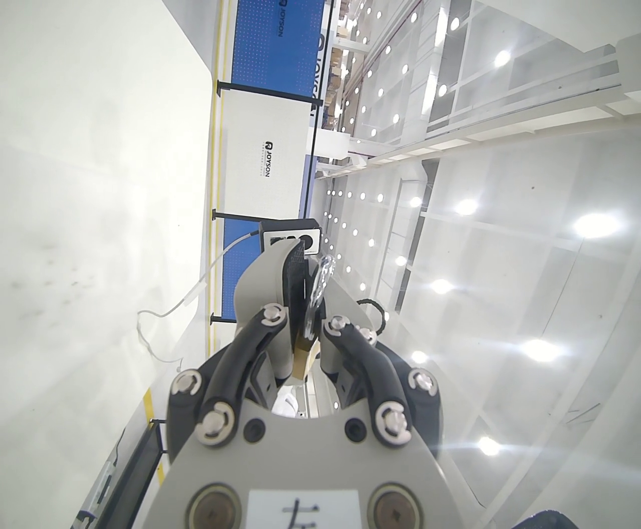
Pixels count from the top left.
The spot at pixel column 506, row 146: more than 10 m from the lens or not?
No.
Calculate the distance from the spot at pixel column 405, row 153 to the spot at pixel column 95, row 33. (in metres) Just the number.
9.41
Would the spot at pixel column 130, row 235 be more than 0.8 m from the camera in this shot?
No.
